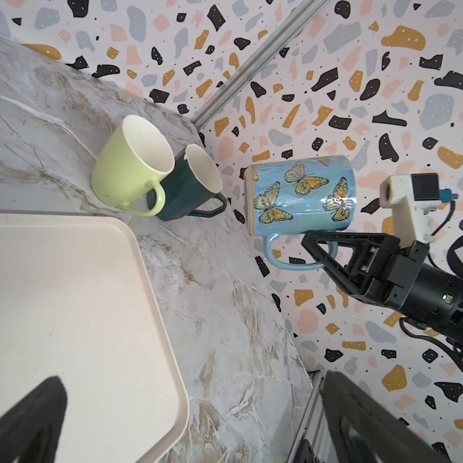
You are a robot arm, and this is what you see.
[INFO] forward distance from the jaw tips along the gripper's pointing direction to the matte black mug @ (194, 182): 30 cm
